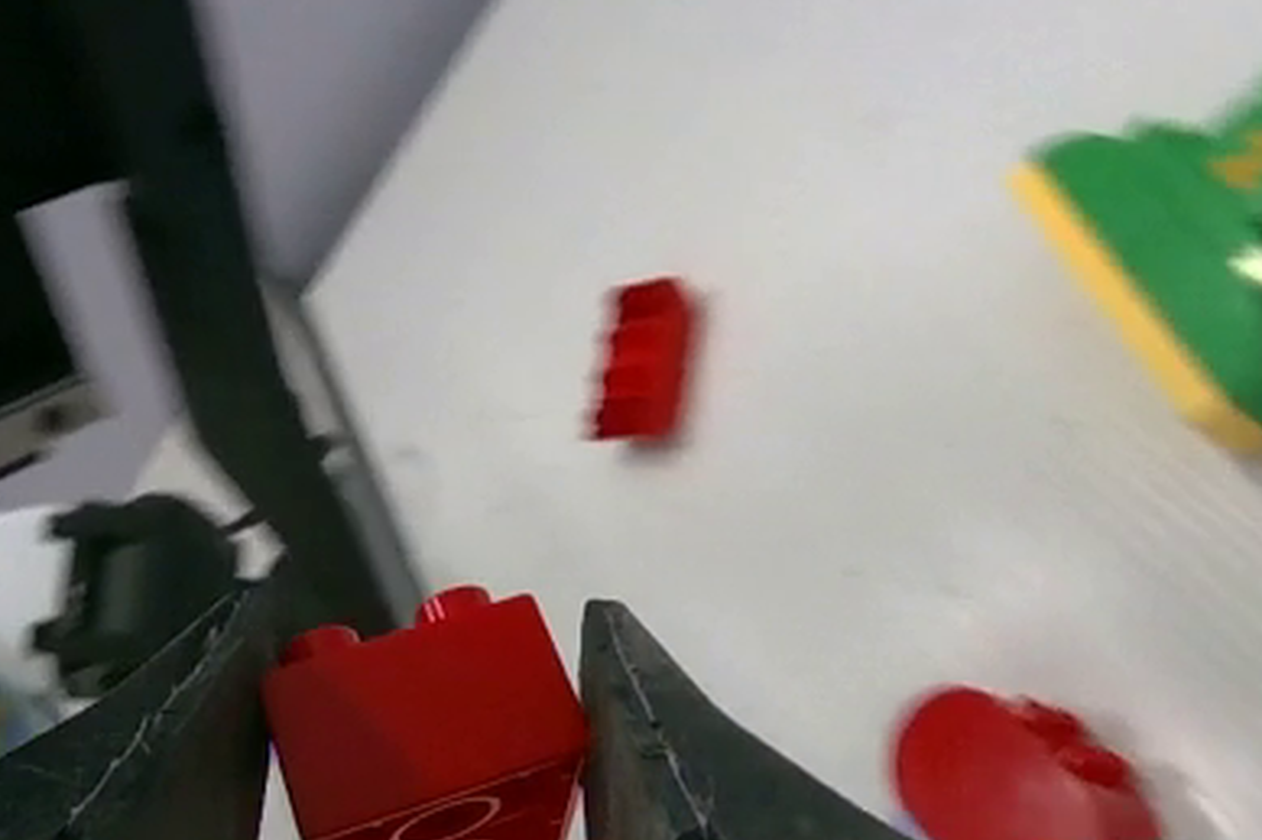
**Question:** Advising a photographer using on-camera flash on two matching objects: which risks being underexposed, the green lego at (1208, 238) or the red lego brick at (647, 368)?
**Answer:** the red lego brick

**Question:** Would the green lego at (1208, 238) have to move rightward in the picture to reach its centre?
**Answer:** no

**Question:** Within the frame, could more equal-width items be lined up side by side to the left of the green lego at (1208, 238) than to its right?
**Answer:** yes

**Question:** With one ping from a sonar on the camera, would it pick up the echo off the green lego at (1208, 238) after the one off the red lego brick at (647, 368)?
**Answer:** no

